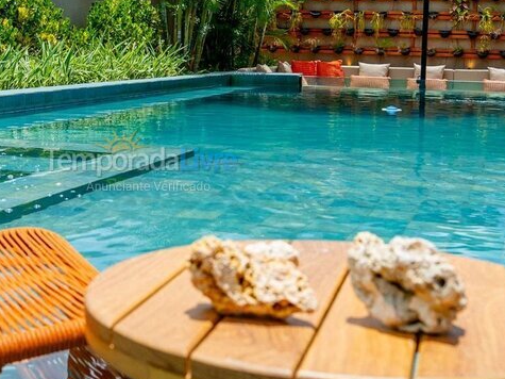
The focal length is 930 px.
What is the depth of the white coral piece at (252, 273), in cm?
124.7
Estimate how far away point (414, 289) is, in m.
1.184
